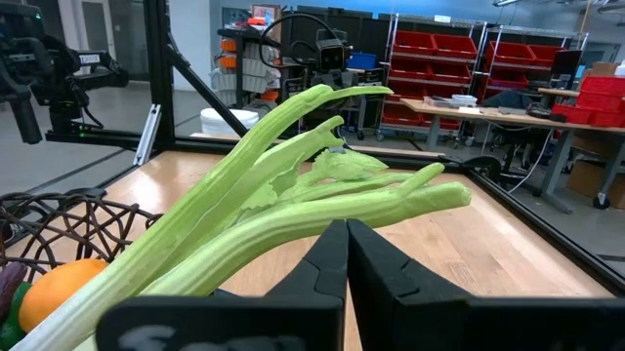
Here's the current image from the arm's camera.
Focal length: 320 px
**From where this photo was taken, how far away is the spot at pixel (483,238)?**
The camera sees the spot at pixel (483,238) at a depth of 47 cm.

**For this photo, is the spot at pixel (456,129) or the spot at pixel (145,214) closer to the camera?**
In the depth comparison of the spot at pixel (456,129) and the spot at pixel (145,214), the closer one is the spot at pixel (145,214).

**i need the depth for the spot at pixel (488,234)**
The z-distance from the camera to the spot at pixel (488,234) is 49 cm.

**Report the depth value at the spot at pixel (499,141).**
The spot at pixel (499,141) has a depth from the camera of 316 cm.

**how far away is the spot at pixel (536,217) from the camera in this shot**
The spot at pixel (536,217) is at a depth of 52 cm.

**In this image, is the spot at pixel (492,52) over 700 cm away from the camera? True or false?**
false

